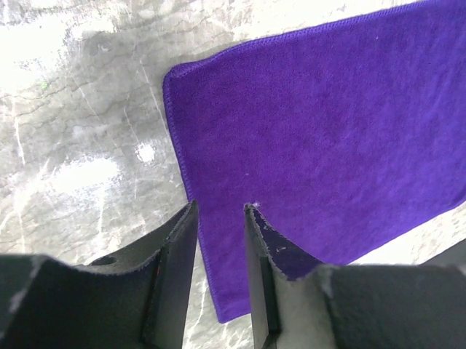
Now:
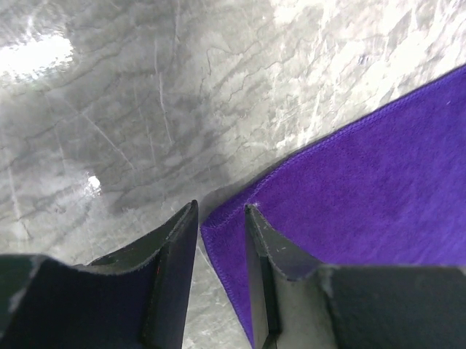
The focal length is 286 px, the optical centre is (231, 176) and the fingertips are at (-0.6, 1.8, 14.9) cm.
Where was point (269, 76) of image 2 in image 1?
out of view
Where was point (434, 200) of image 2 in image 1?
[369, 134]
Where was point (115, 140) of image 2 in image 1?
out of view
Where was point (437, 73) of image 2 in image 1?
[368, 9]
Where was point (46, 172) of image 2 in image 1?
out of view
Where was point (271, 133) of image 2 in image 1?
[230, 16]
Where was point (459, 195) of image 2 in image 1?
[390, 137]
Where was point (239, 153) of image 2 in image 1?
[202, 26]
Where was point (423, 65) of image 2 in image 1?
out of view
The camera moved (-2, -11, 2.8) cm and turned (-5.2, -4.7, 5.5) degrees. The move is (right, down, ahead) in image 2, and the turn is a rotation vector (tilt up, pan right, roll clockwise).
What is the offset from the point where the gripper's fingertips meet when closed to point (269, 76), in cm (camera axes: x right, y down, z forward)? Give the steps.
In image 1: out of view, so can't triangulate
Depth ≈ 15.3 cm
Right of the camera = (x - centre x) · depth / focal length = (269 - 231) · 15.3 / 286 = 2.0 cm
Down from the camera = (y - centre y) · depth / focal length = (76 - 176) · 15.3 / 286 = -5.3 cm
Offset = (right, down, depth) - fingertips = (2.0, -5.3, 15.3) - (-0.6, 1.8, 14.9) = (2.6, -7.1, 0.4) cm
If I closed now, would that point be between the fingertips? no
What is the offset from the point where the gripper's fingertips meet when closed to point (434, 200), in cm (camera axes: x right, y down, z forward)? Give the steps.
In image 1: (369, 134)
Lens distortion: small
With the camera's turn undone = (369, 134) rotated by (5.2, 4.7, -5.5) degrees = (396, 89)
Disparity in y = 89 - 200 = -111 px
Pixels from centre = 89 - 176 = -87 px
Depth = (focal length · move down - pixels from centre · move ahead) / disparity = (286 · (-11) - (-87) · 2.8) / (-111) = (-3146 - (-243.6)) / (-111) = -2902.4 / (-111) = 26.1 cm
Right of the camera ≈ 18.7 cm
Down from the camera ≈ 2.2 cm
Offset = (right, down, depth) - fingertips = (18.7, 2.2, 26.1) - (-0.6, 1.8, 14.9) = (19.3, 0.4, 11.2) cm
If I closed now, would that point be between the fingertips? no
